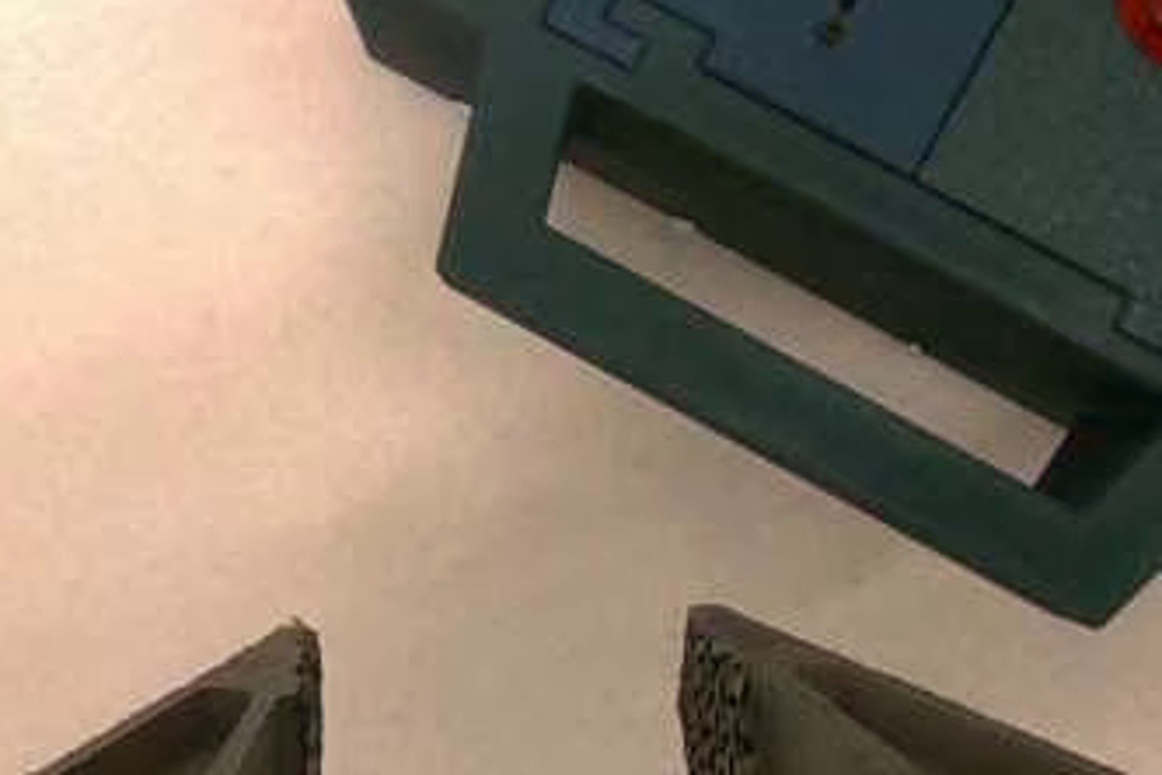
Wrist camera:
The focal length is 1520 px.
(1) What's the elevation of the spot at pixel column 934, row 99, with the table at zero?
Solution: about 8.8 cm
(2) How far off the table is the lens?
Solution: about 32.6 cm
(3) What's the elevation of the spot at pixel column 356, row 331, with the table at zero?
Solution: about 0.0 cm
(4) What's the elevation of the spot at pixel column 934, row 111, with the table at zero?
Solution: about 8.8 cm
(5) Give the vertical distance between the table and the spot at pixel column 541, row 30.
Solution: about 8.8 cm
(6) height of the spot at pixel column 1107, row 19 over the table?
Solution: about 8.7 cm
